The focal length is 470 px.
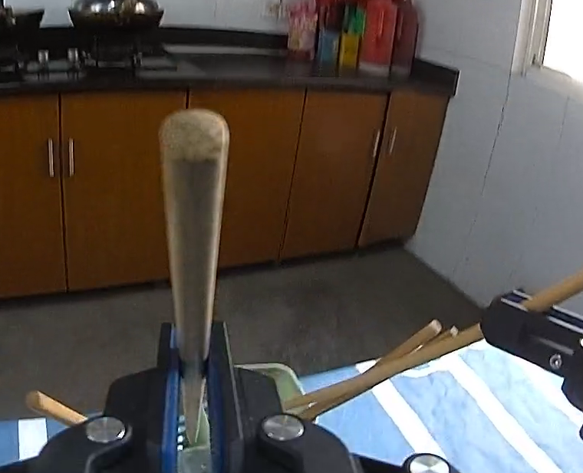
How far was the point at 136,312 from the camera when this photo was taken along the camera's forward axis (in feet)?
4.934

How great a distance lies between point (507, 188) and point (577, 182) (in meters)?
0.322

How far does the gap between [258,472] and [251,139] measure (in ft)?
4.907

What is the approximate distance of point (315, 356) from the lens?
1.501 meters

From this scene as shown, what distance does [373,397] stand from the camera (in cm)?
53.5

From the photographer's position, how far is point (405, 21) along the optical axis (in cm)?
186.6

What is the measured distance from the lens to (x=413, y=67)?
2025mm

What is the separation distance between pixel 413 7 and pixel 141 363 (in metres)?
1.812

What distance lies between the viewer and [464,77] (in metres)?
1.834

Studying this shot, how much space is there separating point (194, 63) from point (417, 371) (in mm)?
1285

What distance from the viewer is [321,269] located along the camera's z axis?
1.972 m

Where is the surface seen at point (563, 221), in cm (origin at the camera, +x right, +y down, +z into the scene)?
(102.8, -4.5, 155.1)

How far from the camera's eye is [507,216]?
5.785ft

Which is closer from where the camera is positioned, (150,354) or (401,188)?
(150,354)

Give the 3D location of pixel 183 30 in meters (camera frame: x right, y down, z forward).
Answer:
(-0.413, -0.844, 1.757)

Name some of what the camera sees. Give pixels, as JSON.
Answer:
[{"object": "wooden chopstick", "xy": [192, 244]}]

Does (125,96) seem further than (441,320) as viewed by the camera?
No

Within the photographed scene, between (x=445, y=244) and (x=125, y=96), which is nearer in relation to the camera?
(x=125, y=96)
